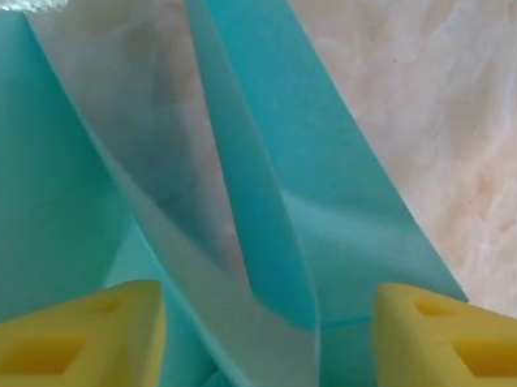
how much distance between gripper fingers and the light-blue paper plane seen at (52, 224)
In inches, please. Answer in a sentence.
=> From the end effector fingertips to the light-blue paper plane seen at (52, 224) it is 1.8 in.
